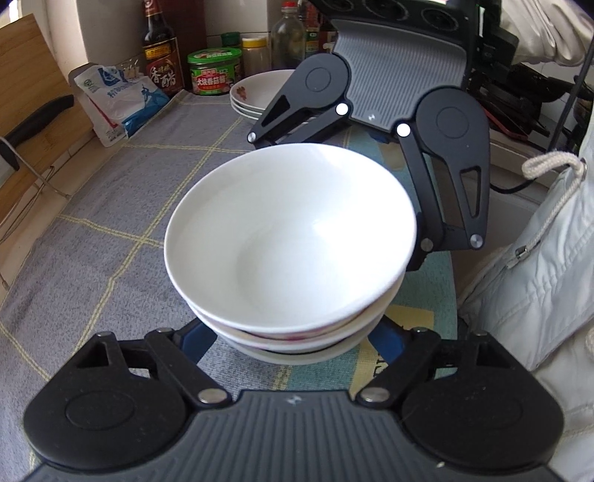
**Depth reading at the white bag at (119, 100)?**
329mm

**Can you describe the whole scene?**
A stack of white bowls sits between black gripper jaws above a counter covered with a grey cloth with yellow lines. A second black gripper reaches in from the top right, next to someone or something in pale clothing. Plates, jars, bottles, a white and blue packet and a black-handled knife are further back.

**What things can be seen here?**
There are stacked white bowls, two black grippers, a grey cloth with yellow lines, plates, jars, bottles, a packet, a knife, a wooden board and pale fabric with a cord.

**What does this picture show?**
It shows two black grippers at a stack of white bowls over a cloth-covered kitchen counter.

